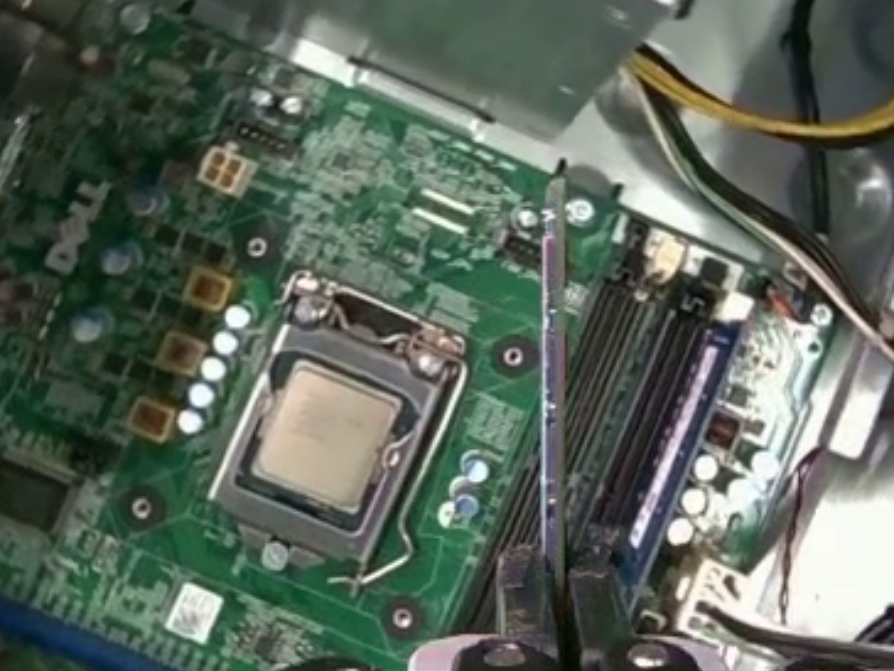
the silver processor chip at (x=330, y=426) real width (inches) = 1.2
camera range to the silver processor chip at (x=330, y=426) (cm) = 25.5
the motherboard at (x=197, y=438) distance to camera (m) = 0.259
